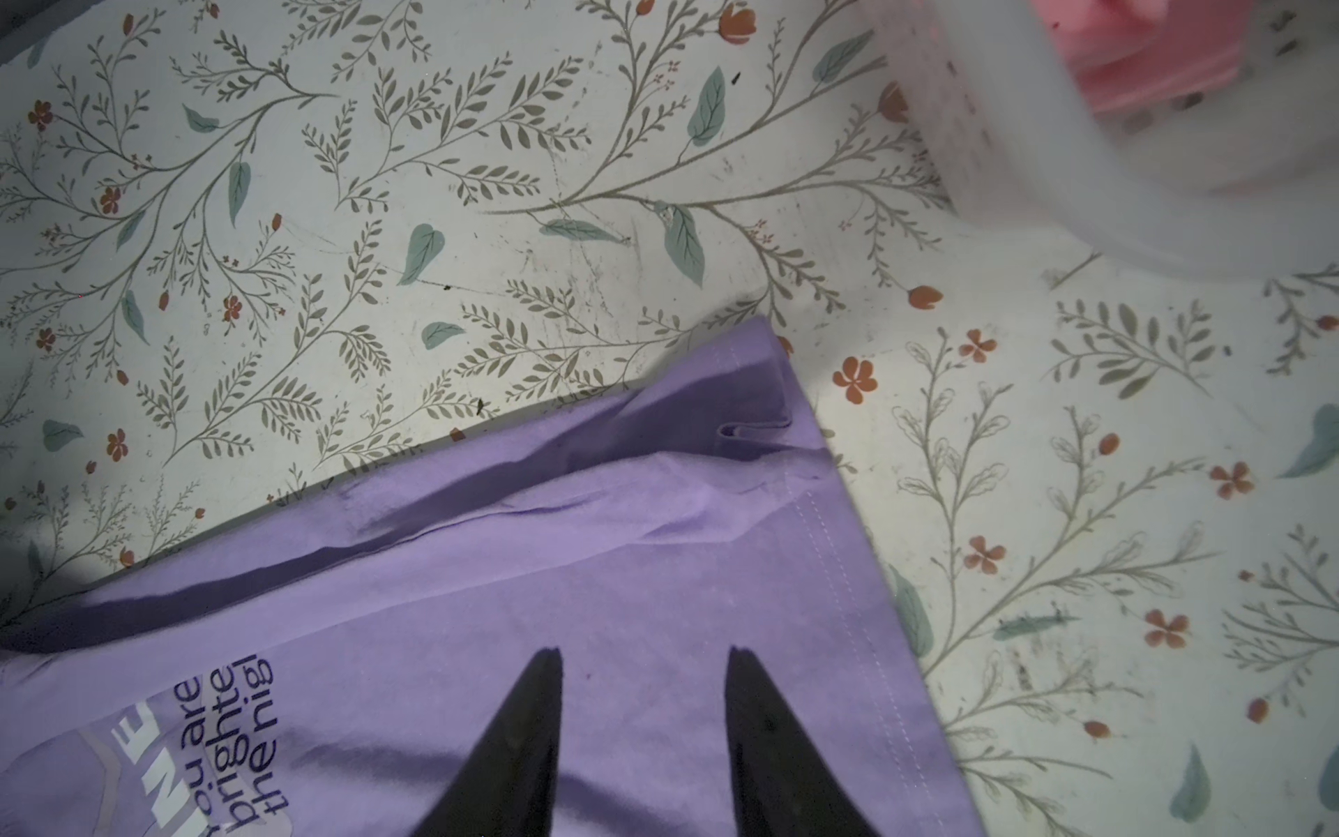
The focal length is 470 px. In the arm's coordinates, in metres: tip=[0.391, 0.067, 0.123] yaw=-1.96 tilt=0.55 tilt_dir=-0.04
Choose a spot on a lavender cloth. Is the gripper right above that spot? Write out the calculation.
Lavender cloth: at (272, 687)
Spot straight below the gripper: (696, 546)
Offset right in the picture ≈ -0.223 m
Offset up in the picture ≈ -0.078 m
Picture right, in the arm's axes = (cos(yaw), sin(yaw)) = (cos(-1.96), sin(-1.96)) = (-0.379, -0.925)
Picture up, in the arm's axes = (-sin(yaw), cos(yaw)) = (0.925, -0.379)
Move = offset right × picture right + offset up × picture up = -0.223 × (-0.379, -0.925) + (-0.078) × (0.925, -0.379) = (0.012, 0.236) m
Target = tip + move = (0.391, 0.067) + (0.012, 0.236) = (0.403, 0.303) m
Distance to move = √(0.012² + 0.236²) = 0.236 m
Lined up (within 0.02 m)? 0.236 ≥ 0.02, so no
